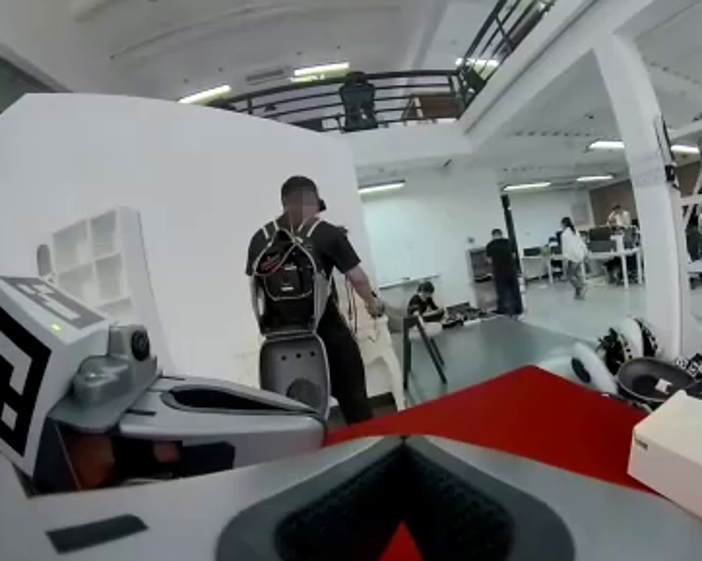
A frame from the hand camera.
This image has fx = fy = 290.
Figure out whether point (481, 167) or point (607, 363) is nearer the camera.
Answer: point (607, 363)
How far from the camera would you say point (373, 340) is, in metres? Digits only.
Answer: 1.83
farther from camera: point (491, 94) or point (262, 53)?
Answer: point (262, 53)
